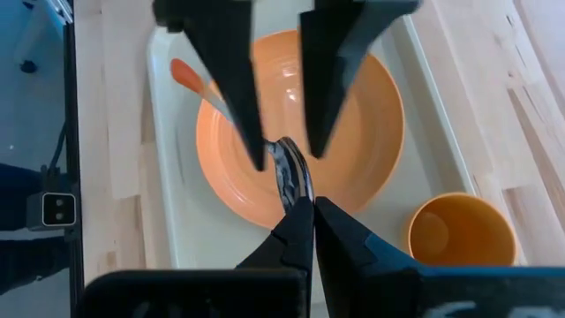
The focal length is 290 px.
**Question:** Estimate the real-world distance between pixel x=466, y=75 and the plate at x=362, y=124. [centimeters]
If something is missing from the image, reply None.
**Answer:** ~14.1 cm

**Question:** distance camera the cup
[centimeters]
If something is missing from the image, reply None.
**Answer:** ~28.3 cm

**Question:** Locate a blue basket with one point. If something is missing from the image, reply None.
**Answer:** None

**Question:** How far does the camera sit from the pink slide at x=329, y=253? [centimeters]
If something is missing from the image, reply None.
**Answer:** None

